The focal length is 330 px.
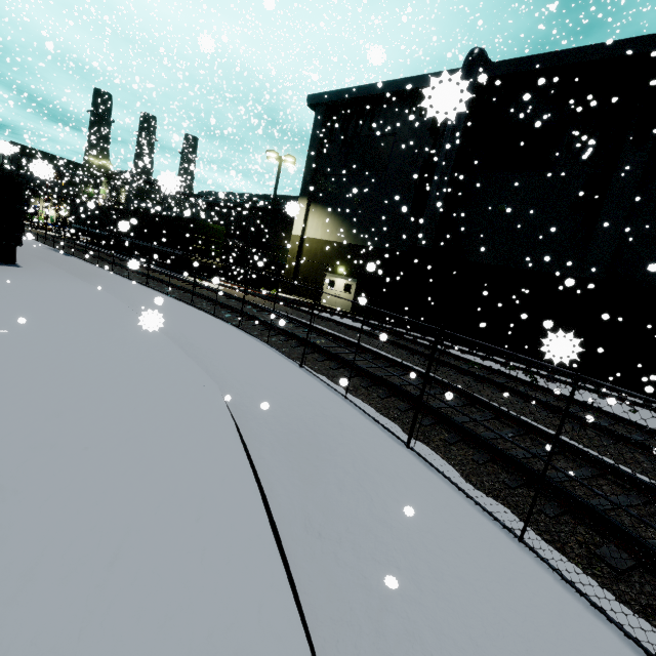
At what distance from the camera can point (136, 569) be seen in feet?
7.91

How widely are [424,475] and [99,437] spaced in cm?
431

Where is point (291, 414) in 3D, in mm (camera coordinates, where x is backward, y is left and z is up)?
(-6066, 673, -1602)

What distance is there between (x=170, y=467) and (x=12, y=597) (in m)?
1.52

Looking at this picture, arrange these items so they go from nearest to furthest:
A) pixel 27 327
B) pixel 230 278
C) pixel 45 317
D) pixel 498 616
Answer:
pixel 498 616 → pixel 27 327 → pixel 45 317 → pixel 230 278

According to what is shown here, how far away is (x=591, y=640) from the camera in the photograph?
9.27 ft

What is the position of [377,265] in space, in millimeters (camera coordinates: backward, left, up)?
(-23578, -3574, 4458)

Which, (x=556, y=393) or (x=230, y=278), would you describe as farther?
(x=230, y=278)

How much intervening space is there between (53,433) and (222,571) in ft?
8.76

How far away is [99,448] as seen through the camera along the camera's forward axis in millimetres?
3615

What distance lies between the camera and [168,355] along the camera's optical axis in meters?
7.00

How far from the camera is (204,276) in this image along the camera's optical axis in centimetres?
2619

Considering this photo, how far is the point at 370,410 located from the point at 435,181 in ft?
55.6

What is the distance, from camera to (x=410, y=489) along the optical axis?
14.5ft

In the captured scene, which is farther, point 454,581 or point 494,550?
point 494,550

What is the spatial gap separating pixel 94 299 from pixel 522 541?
12400mm

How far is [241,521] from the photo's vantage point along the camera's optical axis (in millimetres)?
3055

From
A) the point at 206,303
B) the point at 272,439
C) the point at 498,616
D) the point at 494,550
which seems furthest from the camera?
the point at 206,303

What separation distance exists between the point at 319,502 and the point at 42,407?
3727 mm

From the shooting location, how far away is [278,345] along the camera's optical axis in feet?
33.9

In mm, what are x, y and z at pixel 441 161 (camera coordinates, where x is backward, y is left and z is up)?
(-18969, -6550, 9633)

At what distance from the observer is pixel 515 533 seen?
12.7 feet

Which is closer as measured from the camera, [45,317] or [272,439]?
[272,439]
